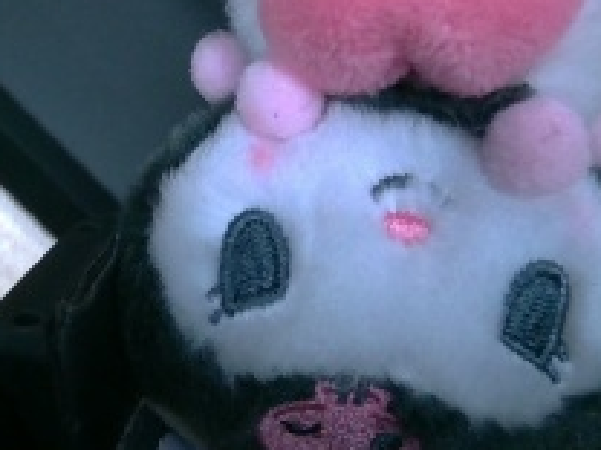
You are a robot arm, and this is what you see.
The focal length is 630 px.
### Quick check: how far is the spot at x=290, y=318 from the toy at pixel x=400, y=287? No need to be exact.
approximately 0.01 metres

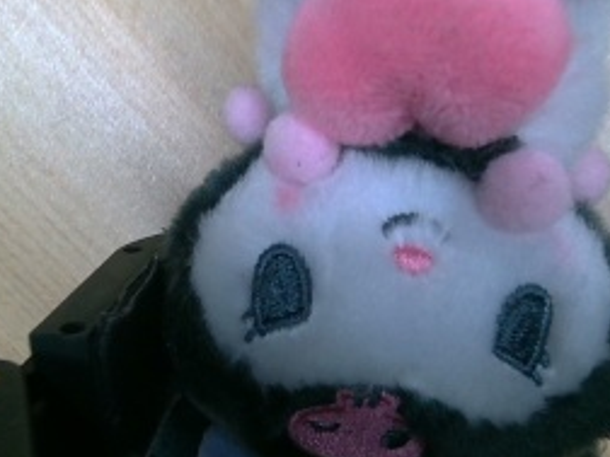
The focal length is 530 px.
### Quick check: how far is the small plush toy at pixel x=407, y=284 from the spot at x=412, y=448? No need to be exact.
approximately 0.02 metres

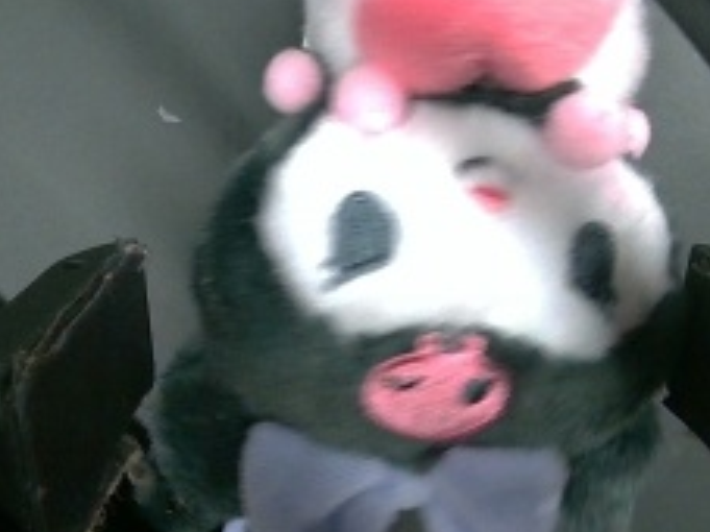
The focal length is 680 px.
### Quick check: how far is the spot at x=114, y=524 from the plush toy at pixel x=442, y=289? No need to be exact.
approximately 0.08 metres

